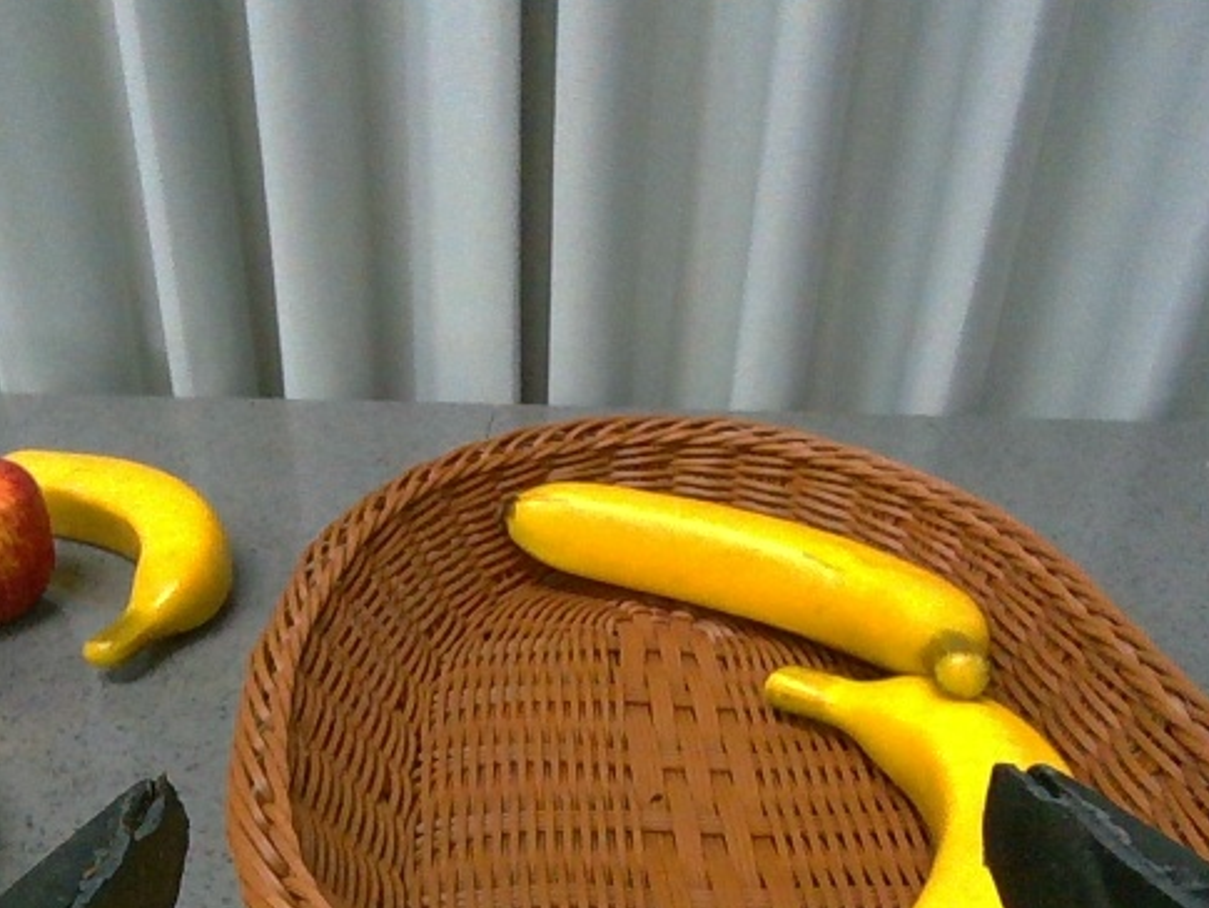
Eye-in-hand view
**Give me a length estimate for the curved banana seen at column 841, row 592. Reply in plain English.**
It measures roughly 0.178 metres.

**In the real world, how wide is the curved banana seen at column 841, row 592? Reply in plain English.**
0.038 metres wide.

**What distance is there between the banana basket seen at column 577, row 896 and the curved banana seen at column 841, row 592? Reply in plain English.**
They're about 0.145 metres apart.

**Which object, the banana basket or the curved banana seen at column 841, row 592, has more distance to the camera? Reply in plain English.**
The curved banana sits farther back.

